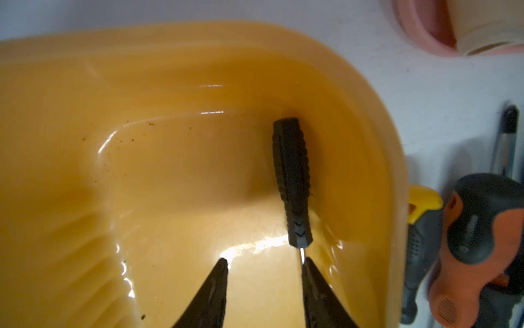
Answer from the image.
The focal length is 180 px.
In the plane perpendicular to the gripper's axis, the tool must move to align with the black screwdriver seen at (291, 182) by 15 mm right and 37 mm up.
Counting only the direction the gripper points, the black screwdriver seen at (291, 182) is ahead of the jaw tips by 18 mm.
